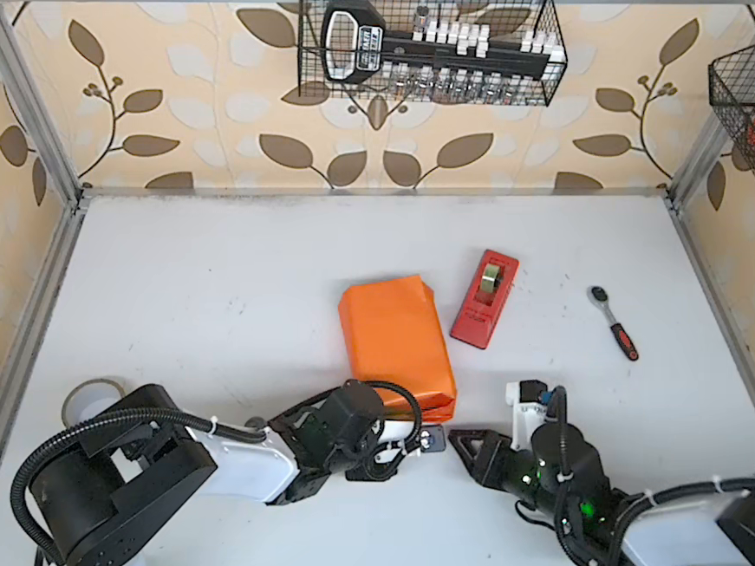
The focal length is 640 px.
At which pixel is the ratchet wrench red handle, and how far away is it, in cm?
(598, 294), 106.1 cm
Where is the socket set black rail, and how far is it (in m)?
(440, 59), 0.860 m
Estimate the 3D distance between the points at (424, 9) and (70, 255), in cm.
75.2
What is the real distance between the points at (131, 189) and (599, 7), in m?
0.89
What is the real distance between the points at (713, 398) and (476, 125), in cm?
57.8
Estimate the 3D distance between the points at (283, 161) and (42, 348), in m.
0.53
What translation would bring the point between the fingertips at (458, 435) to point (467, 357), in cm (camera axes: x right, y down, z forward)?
3.9, -8.9, 12.5
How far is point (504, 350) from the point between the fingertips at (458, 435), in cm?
18.4
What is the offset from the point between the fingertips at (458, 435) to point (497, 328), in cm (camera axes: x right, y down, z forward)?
9.2, -13.4, 14.9
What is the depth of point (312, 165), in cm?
121.8
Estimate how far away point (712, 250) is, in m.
1.19
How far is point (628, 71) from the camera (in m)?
1.06
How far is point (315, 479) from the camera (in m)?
0.68
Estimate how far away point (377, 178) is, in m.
1.24
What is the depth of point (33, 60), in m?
1.05
